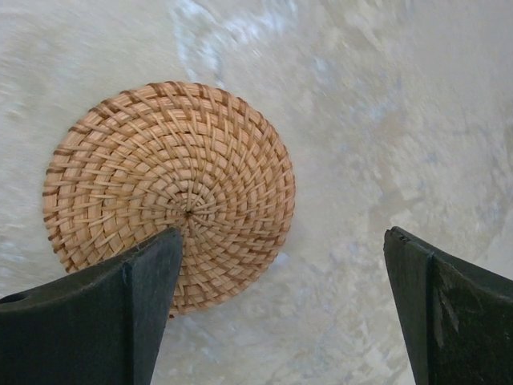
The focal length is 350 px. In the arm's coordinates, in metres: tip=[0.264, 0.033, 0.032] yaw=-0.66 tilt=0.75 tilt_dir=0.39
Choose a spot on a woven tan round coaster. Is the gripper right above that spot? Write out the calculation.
Woven tan round coaster: at (171, 160)
Spot straight below the gripper: (261, 217)
Error right in the image ≈ -0.040 m
Error up in the image ≈ 0.031 m
Image right, in the arm's axes = (cos(yaw), sin(yaw)) = (cos(-0.66), sin(-0.66)) = (0.790, -0.613)
Image up, in the arm's axes = (-sin(yaw), cos(yaw)) = (0.613, 0.790)
Move = error right · image right + error up · image up = -0.040 · (0.790, -0.613) + 0.031 · (0.613, 0.790) = (-0.013, 0.049) m
Goal = tip + move = (0.264, 0.033) + (-0.013, 0.049) = (0.251, 0.082) m
Distance to move = √((-0.013)² + 0.049²) = 0.051 m
Lined up (within 0.02 m)? 0.051 ≥ 0.02, so no
